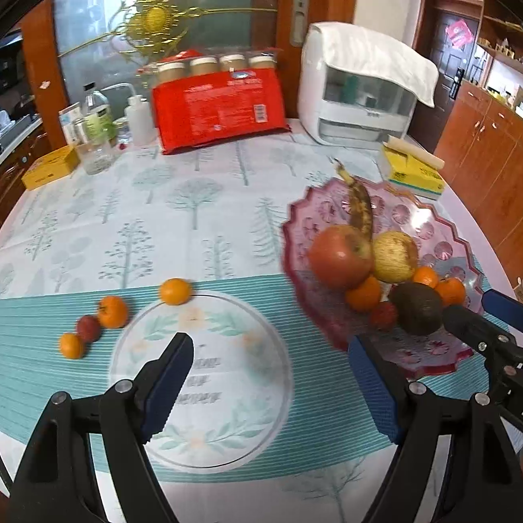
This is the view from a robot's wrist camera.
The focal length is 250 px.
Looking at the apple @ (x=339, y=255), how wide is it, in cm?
Around 6.4 cm across.
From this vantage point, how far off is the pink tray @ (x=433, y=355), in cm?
19.9 cm.
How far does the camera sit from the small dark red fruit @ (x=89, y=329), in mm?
Estimated at 222 mm.
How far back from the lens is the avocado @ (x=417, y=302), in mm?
It's 226 mm away.
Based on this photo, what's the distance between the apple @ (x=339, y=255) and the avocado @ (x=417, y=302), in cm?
Approximately 10.4 cm.
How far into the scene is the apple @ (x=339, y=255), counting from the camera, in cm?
I'd estimate 22.1 cm.
